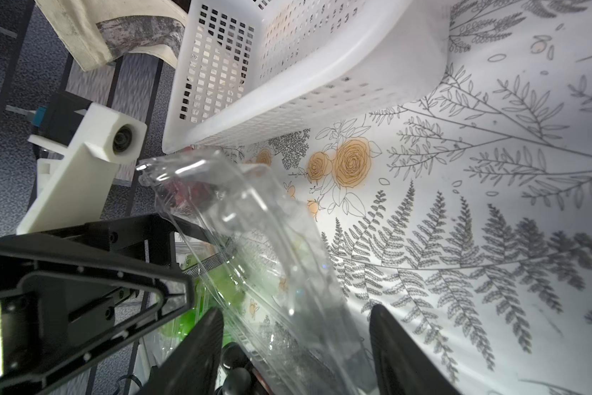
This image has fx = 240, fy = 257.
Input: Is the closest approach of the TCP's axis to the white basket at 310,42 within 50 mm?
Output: Nope.
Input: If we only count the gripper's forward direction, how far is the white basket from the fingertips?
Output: 249 mm.
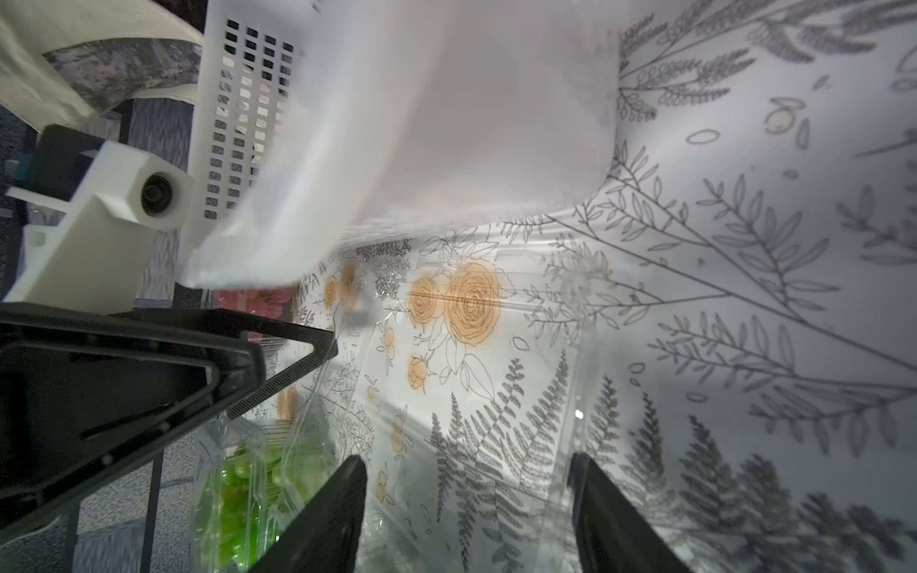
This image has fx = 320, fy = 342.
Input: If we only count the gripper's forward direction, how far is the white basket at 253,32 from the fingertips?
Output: 283 mm.
